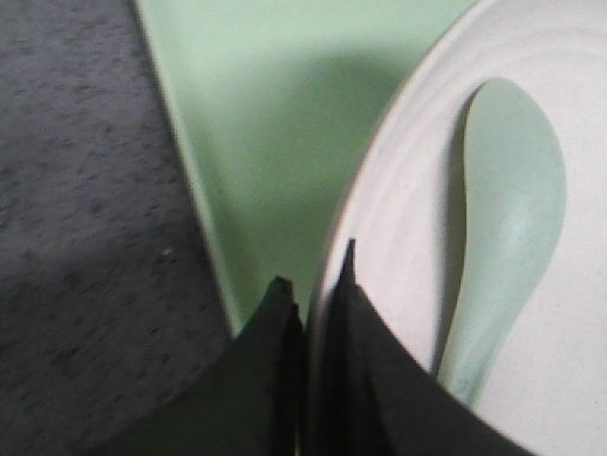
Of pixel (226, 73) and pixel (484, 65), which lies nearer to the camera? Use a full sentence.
The nearer to the camera, of pixel (226, 73) and pixel (484, 65), is pixel (484, 65).
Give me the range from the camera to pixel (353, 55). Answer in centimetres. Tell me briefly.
The scene depth at pixel (353, 55) is 28.3 centimetres.
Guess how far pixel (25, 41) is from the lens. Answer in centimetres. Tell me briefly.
The distance from the camera to pixel (25, 41) is 21.3 centimetres.
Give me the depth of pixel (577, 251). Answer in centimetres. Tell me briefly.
In camera coordinates, pixel (577, 251) has a depth of 19.8 centimetres.
